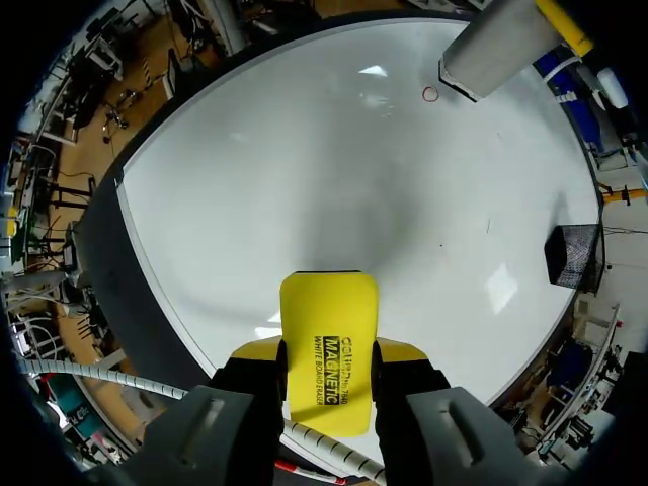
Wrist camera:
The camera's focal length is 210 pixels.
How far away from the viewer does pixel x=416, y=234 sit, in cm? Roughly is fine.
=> Approx. 18 centimetres.
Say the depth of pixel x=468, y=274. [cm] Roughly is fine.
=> Approx. 18 centimetres.
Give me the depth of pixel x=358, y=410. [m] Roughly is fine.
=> Approx. 0.09 metres.
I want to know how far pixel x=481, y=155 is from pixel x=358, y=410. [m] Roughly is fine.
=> Approx. 0.27 metres.
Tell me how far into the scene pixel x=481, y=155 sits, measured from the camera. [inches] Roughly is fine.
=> Approx. 7 inches.
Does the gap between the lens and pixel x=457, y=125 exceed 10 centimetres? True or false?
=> True.
